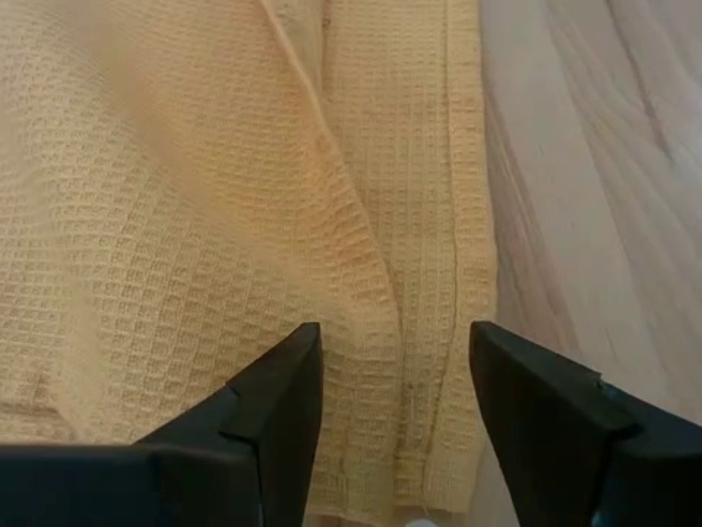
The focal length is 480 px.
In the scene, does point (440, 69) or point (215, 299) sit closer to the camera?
point (215, 299)

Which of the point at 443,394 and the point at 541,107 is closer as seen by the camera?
the point at 443,394

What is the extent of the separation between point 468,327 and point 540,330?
0.021 m

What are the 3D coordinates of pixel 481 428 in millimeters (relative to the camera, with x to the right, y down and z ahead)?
(33, 42, 120)

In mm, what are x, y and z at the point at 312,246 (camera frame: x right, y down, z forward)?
(-11, -5, 138)

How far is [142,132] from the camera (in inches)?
5.61

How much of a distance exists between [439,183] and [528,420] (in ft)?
0.289

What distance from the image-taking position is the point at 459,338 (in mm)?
129

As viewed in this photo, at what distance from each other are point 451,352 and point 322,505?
1.99 inches

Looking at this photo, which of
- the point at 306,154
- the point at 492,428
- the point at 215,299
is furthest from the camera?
the point at 306,154

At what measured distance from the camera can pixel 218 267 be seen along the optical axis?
124mm

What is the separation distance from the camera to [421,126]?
158mm

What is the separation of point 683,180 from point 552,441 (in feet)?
0.405

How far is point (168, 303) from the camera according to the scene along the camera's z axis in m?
0.117

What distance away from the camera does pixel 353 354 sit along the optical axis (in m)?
0.122

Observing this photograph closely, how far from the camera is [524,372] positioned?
0.079 meters

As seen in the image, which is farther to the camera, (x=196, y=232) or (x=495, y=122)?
(x=495, y=122)

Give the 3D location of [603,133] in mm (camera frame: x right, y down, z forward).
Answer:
(85, -43, 158)

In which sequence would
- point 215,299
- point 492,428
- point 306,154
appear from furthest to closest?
point 306,154 > point 215,299 > point 492,428

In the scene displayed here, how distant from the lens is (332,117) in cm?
15.9

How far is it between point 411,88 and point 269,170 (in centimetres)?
5.8

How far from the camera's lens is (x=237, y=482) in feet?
0.177
